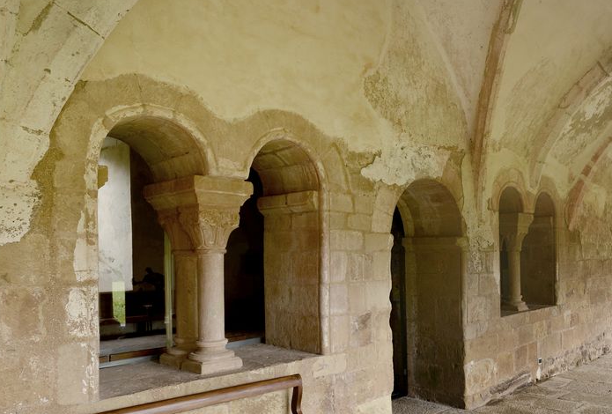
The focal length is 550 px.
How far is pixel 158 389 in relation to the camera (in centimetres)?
263

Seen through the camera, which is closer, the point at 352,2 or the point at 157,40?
the point at 157,40

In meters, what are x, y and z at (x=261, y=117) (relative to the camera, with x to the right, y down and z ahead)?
(-0.25, -0.51, 3.22)

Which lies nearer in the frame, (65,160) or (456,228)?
(65,160)

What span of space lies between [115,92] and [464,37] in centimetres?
285

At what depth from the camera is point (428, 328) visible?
4800mm

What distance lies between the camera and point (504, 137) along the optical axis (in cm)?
508

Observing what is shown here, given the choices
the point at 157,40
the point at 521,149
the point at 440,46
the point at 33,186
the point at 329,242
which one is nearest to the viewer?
the point at 33,186

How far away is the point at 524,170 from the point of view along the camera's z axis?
219 inches

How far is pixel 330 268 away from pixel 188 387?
1.17 meters

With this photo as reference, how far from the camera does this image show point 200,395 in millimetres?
2674

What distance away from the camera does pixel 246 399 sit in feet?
9.76

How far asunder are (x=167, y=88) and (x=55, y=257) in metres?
0.96

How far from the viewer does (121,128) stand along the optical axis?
2983mm

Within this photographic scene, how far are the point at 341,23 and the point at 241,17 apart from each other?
78 centimetres

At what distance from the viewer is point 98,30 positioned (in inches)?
93.2

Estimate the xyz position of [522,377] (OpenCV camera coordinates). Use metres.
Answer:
(2.11, 1.66, 5.20)

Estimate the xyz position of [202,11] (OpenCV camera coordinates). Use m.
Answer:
(-0.54, -1.02, 3.00)

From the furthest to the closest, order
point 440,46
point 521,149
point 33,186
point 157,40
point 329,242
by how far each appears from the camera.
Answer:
1. point 521,149
2. point 440,46
3. point 329,242
4. point 157,40
5. point 33,186

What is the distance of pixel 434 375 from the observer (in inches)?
186

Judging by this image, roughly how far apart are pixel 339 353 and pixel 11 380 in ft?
6.08

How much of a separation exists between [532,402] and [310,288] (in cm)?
256

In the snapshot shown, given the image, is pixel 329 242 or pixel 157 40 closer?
pixel 157 40
